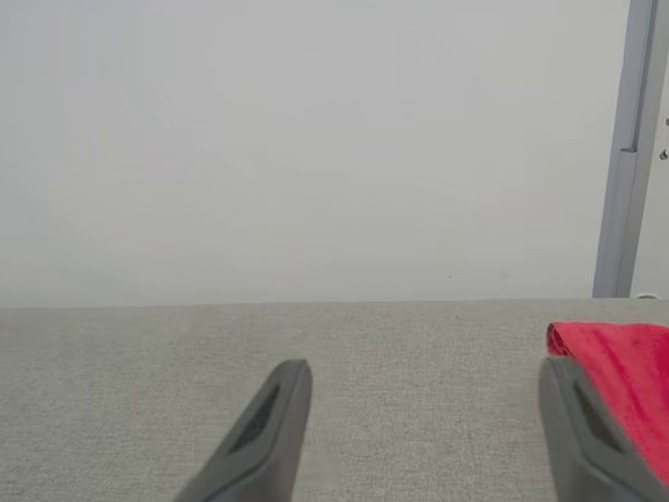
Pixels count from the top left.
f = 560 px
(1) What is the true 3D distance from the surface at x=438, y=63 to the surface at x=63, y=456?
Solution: The distance is about 18.6 inches.
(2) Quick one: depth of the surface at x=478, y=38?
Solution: Estimated at 22.2 inches.
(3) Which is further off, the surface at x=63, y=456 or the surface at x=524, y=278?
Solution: That would be the surface at x=524, y=278.
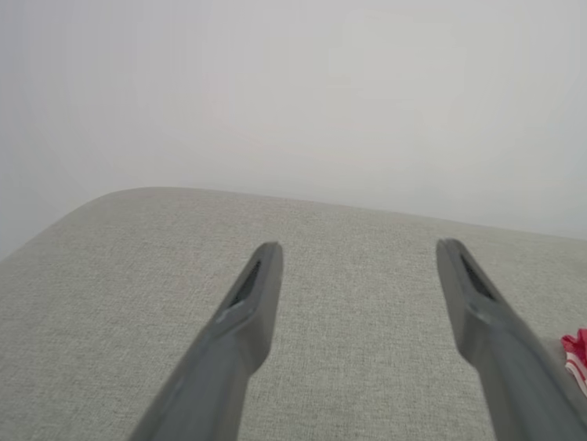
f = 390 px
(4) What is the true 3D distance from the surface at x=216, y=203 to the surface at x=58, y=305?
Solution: The distance is about 7.7 inches.
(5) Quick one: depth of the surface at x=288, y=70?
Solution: Estimated at 22.2 inches.
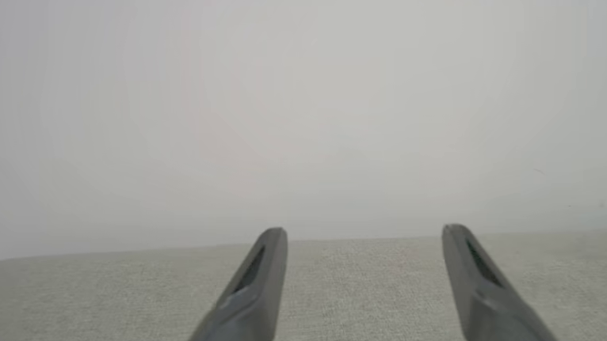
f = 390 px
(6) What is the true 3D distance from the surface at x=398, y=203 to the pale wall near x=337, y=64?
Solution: The distance is about 8.7 inches.
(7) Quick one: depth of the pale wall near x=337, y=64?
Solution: Estimated at 18.8 inches.
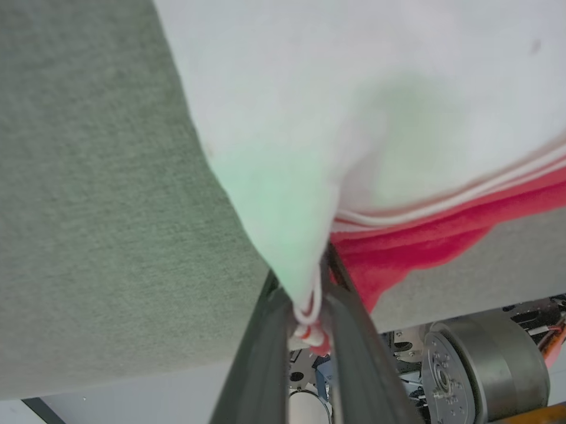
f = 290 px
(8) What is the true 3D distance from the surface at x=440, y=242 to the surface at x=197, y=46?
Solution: The distance is about 3.7 inches.
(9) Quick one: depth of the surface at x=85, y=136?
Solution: Estimated at 3.5 inches.
